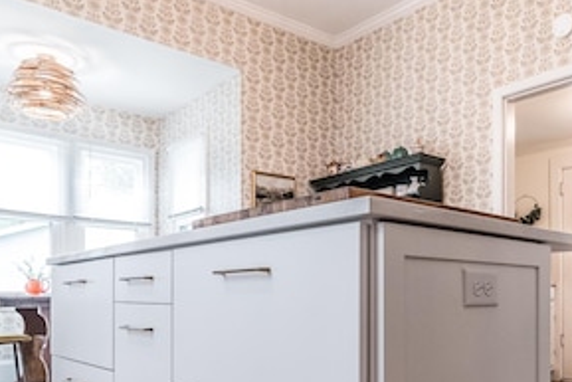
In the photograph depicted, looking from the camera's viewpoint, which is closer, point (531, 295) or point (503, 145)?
point (531, 295)

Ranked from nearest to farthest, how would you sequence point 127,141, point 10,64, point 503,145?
1. point 503,145
2. point 10,64
3. point 127,141

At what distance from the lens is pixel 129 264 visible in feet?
5.31

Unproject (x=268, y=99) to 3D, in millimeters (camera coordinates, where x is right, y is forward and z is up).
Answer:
(-88, 4384, 695)

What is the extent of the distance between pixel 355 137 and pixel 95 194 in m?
2.59

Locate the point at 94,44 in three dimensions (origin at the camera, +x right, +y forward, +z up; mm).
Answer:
(-1255, 4099, 959)

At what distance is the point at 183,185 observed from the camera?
5173mm

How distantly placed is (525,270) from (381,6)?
3501mm

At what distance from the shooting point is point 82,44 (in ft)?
13.5

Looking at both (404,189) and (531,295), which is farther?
(404,189)

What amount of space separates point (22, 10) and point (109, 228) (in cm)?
219

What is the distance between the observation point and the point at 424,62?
3.82 metres

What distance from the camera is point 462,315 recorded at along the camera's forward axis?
882 mm

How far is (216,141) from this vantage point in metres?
4.59

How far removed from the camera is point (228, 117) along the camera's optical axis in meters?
4.44

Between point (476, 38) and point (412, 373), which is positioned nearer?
point (412, 373)

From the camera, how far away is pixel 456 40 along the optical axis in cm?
359

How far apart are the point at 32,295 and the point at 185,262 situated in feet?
9.02

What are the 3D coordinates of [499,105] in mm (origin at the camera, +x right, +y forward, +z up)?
(1389, 3189, 545)

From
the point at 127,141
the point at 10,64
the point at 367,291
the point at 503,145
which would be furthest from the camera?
the point at 127,141

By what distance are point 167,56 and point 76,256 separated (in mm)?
2524

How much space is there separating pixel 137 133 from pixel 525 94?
3898 mm

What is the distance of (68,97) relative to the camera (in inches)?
160
